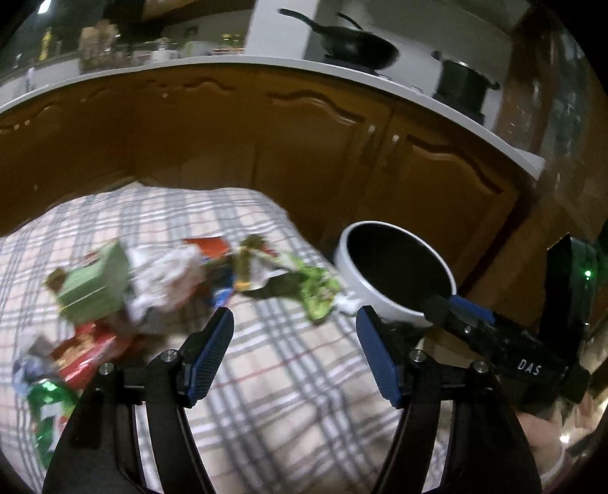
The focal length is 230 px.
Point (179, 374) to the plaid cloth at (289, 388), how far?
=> About 14.1 centimetres.
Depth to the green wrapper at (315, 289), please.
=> About 25.7 centimetres.
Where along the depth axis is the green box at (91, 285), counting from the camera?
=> About 11.6 centimetres.
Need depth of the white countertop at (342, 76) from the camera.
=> About 49.7 centimetres.
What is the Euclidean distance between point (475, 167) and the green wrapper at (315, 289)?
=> About 58.5 centimetres.
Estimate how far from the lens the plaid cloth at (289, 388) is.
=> About 18.0 centimetres.
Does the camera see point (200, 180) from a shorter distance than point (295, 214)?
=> No.
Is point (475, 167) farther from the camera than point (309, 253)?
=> Yes.
